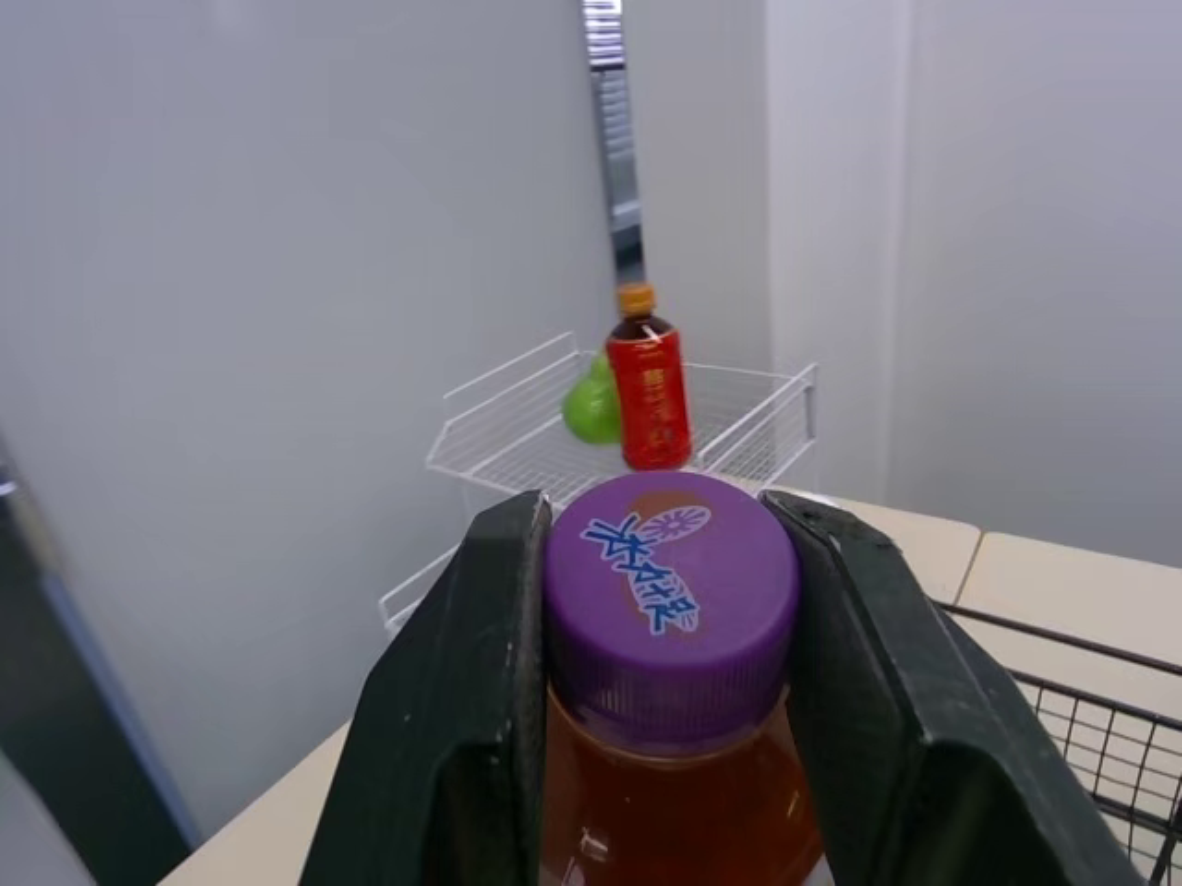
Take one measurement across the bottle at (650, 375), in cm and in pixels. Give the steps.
True size ≈ 5.1 cm
Edge pixels: (617, 379), (681, 372)
Size in the image = √((681 - 617)² + (379 - 372)²) = 64 px
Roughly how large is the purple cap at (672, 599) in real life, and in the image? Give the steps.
True size ≈ 3.4 cm
Edge pixels: (672, 471), (672, 754)
Size in the image = 754 - 471 = 283 px
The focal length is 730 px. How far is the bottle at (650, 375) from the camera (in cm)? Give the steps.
Distance from the camera = focal length · true size / size in the image = 730 · 5.1 / 64 = 58.2 cm
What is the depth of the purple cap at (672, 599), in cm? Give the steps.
Distance from the camera = focal length · true size / size in the image = 730 · 3.4 / 283 = 8.8 cm
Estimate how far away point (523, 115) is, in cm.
85.0
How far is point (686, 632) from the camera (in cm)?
7.4
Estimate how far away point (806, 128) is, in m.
0.888
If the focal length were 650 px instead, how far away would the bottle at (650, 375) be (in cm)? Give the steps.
Distance from the camera = focal length · true size / size in the image = 650 · 5.1 / 64 = 51.8 cm
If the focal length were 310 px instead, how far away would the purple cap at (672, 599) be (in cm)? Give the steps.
Distance from the camera = focal length · true size / size in the image = 310 · 3.4 / 283 = 3.7 cm
